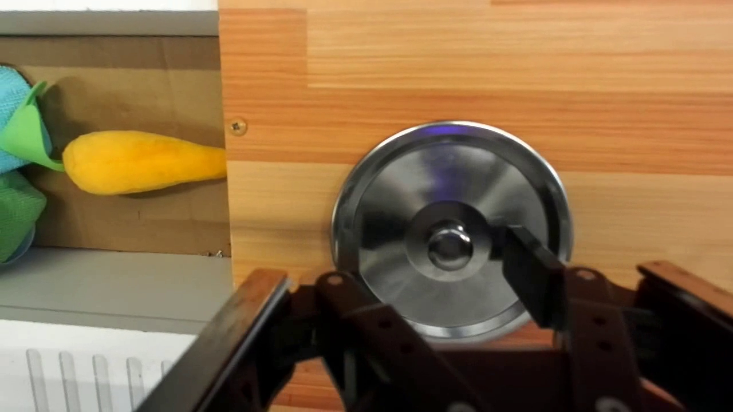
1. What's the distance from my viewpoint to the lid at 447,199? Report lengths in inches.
7.2 in.
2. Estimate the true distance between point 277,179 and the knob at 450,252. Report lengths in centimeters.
8.4 cm.
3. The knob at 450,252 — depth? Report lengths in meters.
0.186 m.
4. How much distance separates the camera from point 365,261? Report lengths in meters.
0.192 m.
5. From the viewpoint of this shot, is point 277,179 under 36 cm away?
Yes.
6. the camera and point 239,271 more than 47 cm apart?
No.
